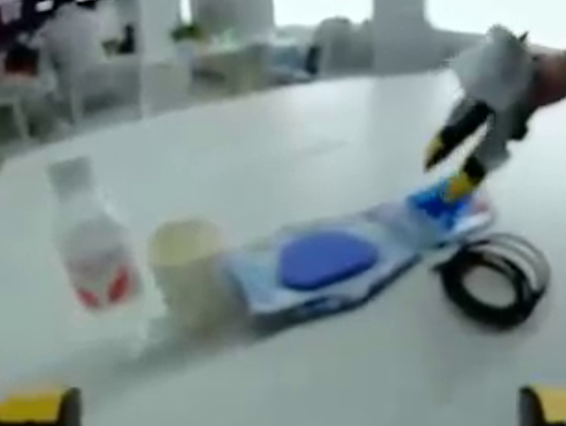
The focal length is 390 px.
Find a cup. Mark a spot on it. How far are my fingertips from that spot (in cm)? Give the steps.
Where the fingertips would meet: pixel (287, 381), depth ≈ 12.4 cm
Cup: pixel (195, 284), depth ≈ 30.5 cm
Ahead = object depth - fingertip depth = 30.5 - 12.4 = 18.1 cm
Right of the fingertips ≈ -7.7 cm
Down from the fingertips ≈ -0.7 cm
Total distance = √(ahead² + right² + down²) = √(18.1² + (-7.7)² + (-0.7)²) = 19.7 cm
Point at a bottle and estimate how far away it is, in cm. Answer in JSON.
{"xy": [97, 252], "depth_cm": 25.6}
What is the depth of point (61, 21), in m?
2.03
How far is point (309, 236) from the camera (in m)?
0.44
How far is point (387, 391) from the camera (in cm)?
27.2
